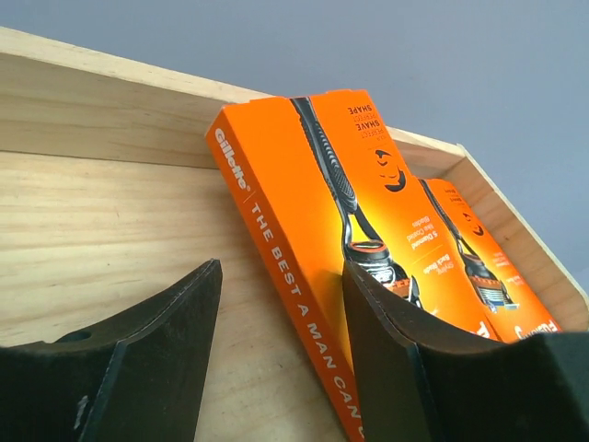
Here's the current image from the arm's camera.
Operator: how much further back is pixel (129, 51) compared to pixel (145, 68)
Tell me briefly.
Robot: About 2.9 in further away.
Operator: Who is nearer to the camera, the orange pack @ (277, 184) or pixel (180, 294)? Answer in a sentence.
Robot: Pixel (180, 294) is closer.
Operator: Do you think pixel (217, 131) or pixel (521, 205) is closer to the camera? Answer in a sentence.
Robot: Pixel (217, 131) is in front.
